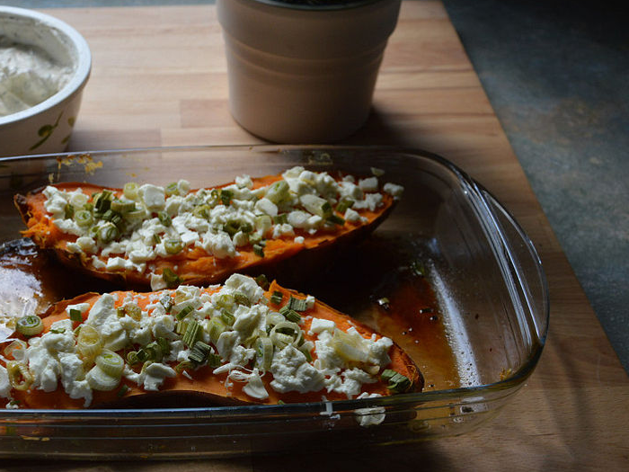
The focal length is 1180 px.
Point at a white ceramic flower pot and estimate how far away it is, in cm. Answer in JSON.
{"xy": [302, 59], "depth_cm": 73.9}
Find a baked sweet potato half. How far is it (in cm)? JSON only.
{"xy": [187, 353], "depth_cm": 60.3}
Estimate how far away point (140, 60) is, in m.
0.87
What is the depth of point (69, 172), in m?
0.70
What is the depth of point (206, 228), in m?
0.67
